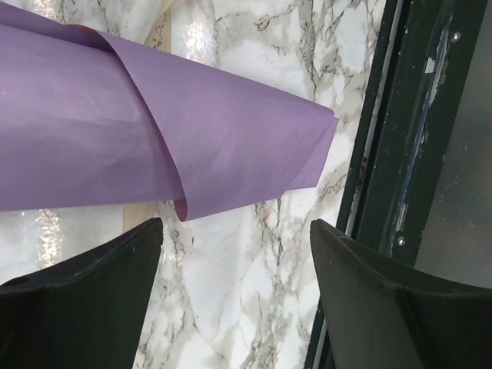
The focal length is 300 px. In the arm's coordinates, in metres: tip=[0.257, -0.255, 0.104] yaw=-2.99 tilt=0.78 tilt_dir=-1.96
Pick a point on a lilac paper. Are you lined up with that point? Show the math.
Lilac paper: pixel (120, 121)
Going straight down, the gripper lands at: (210, 207)
Gap right in the image: about -0.047 m
Gap up in the image: about 0.051 m
Image right, in the arm's axes = (cos(yaw), sin(yaw)) = (cos(-2.99), sin(-2.99)) = (-0.989, -0.151)
Image up, in the arm's axes = (-sin(yaw), cos(yaw)) = (0.151, -0.989)
Move = gap right * image right + gap up * image up = -0.047 * (-0.989, -0.151) + 0.051 * (0.151, -0.989) = (0.054, -0.043) m
Target = tip + move = (0.257, -0.255) + (0.054, -0.043) = (0.311, -0.298) m
Distance to move = sqrt(0.054^2 + (-0.043)^2) = 0.069 m
Lined up (within 0.02 m)? 0.069 >= 0.02, so no
